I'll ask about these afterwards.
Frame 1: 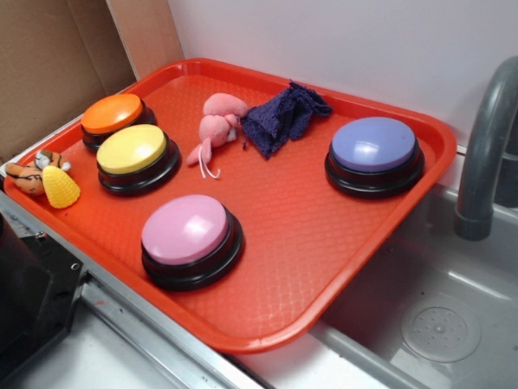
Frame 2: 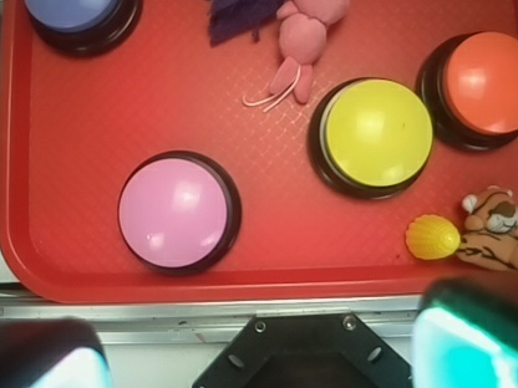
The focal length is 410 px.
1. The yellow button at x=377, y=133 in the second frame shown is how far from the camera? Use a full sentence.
The yellow button at x=377, y=133 in the second frame shown sits 25.4 cm from the camera.
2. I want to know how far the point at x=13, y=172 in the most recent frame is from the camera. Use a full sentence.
The image puts the point at x=13, y=172 in the most recent frame at a depth of 28.0 cm.
